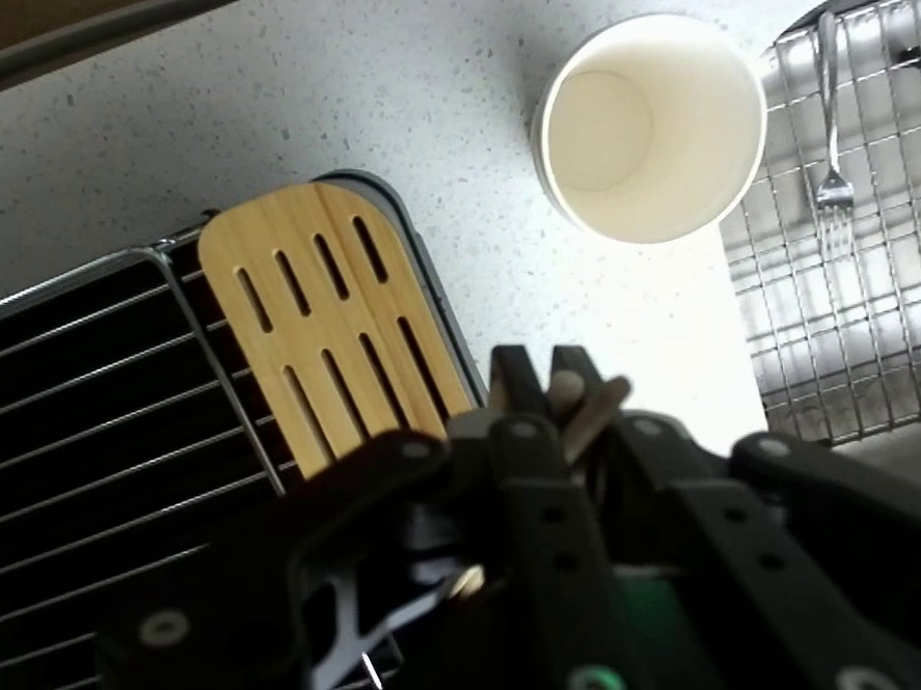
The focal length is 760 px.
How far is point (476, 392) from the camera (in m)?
0.36
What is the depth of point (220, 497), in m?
0.36
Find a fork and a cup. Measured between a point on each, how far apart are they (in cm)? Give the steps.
Fork: at (834, 195), depth ≈ 63.0 cm
Cup: at (649, 120), depth ≈ 39.5 cm
Offset in the image plane ≈ 23.0 cm
Depth offset = 63.0 − 39.5 = 23.5 cm
Straight-line distance = √(offset in the image plane² + depth offset²) = √(23.0² + 23.5²) = 32.9 cm
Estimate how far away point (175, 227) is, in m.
0.43
